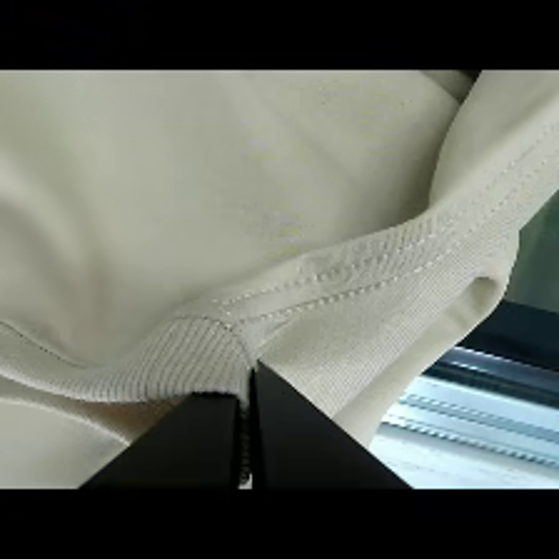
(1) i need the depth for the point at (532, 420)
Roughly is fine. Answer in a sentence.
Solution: The distance between the lens and the point at (532, 420) is 36 cm.
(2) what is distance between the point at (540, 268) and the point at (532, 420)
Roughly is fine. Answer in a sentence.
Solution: The vector from the point at (540, 268) to the point at (532, 420) has a length of 10 cm.
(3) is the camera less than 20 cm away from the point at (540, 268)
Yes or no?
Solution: No
